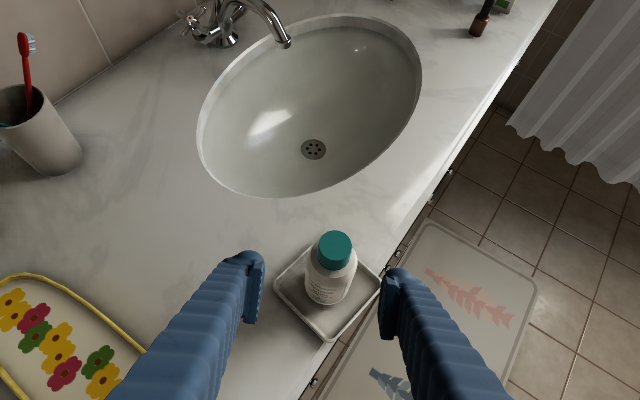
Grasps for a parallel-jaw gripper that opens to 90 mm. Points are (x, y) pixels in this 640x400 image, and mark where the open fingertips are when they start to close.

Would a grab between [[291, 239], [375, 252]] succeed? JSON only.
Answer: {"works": true}

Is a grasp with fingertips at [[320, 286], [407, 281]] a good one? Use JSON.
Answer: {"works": false, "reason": "slips"}

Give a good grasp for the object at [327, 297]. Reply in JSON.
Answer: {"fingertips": [[298, 253], [364, 270]]}

